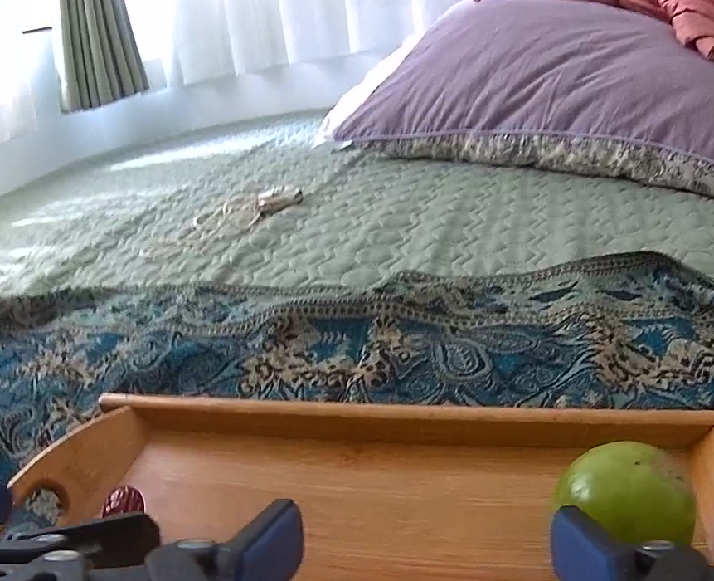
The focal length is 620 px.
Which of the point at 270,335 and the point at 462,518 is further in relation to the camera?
the point at 270,335

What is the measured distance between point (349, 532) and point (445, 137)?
0.688 metres

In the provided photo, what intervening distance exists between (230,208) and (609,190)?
479 mm

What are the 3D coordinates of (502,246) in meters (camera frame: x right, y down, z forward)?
(0.134, -0.043, 0.565)

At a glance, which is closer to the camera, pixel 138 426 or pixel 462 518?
pixel 462 518

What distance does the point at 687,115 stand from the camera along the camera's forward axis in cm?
65.1

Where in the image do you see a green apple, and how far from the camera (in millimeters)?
(635,490), 188 millimeters

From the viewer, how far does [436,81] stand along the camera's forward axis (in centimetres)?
86.3

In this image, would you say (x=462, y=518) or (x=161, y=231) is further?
(x=161, y=231)

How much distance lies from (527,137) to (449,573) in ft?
2.152

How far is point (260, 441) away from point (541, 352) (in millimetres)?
183

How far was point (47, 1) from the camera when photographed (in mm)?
1433

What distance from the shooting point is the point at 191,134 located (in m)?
1.635

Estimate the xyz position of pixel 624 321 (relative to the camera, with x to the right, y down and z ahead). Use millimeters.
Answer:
(181, 18, 394)

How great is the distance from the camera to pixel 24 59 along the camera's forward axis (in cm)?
139.8

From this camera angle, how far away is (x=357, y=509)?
26.8cm

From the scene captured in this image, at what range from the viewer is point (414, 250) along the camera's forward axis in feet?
1.882

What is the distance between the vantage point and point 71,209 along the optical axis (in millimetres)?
1061
